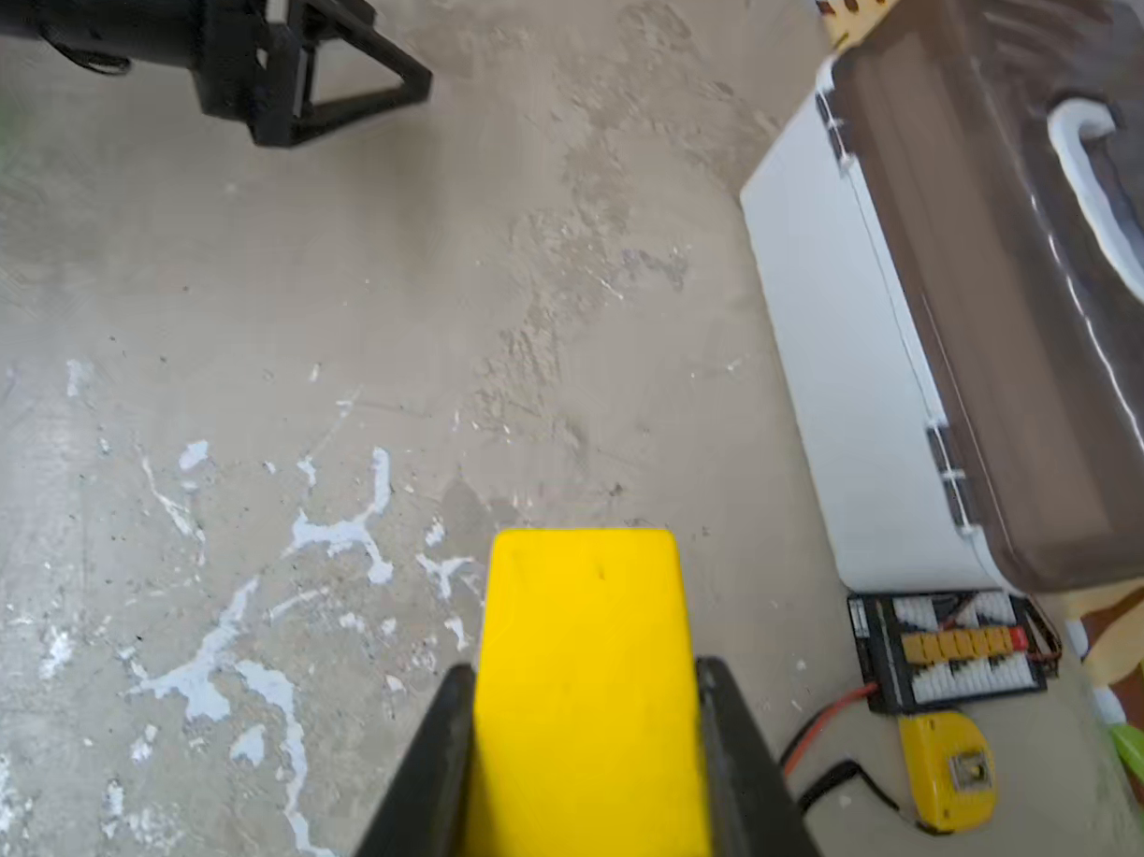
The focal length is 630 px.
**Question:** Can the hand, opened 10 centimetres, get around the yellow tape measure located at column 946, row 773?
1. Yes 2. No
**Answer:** 1. Yes

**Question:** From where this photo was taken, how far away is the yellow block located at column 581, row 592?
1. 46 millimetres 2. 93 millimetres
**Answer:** 2. 93 millimetres

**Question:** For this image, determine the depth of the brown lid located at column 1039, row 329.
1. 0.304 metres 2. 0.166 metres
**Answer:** 1. 0.304 metres

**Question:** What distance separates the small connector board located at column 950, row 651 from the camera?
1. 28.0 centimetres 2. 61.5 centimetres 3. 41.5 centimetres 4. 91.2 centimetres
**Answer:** 3. 41.5 centimetres

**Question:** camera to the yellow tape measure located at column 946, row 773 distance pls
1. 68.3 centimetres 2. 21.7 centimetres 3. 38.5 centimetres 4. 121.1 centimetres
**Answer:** 3. 38.5 centimetres

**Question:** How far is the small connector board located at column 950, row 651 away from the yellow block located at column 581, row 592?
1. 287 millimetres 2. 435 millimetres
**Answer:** 2. 435 millimetres

